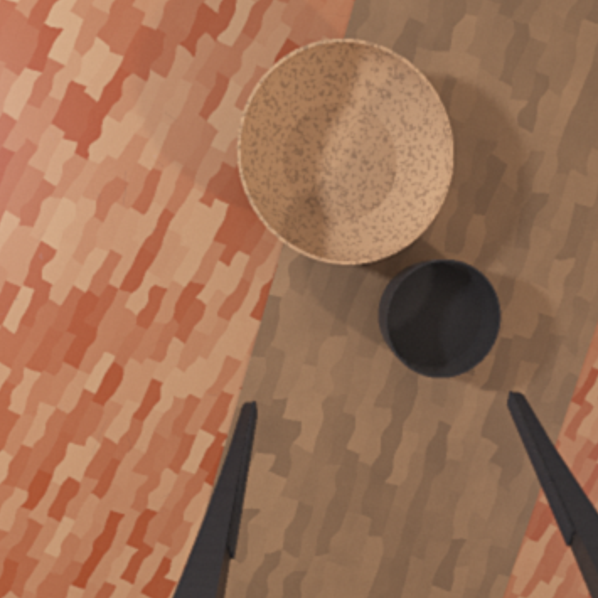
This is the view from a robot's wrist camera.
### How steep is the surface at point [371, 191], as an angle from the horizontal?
Approximately 0°.

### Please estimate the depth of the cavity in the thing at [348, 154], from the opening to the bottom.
Approximately 2.8 centimetres.

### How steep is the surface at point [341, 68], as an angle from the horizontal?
Approximately 44°.

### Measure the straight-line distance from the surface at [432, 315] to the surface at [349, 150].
Approximately 11.3 centimetres.

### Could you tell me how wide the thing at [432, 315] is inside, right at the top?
Approximately 6.9 centimetres.

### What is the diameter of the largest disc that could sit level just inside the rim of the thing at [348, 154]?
Approximately 11.6 centimetres.

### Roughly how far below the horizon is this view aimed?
Approximately 83°.

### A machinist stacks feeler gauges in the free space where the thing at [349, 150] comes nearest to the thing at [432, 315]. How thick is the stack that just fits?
Approximately 1.4 centimetres.

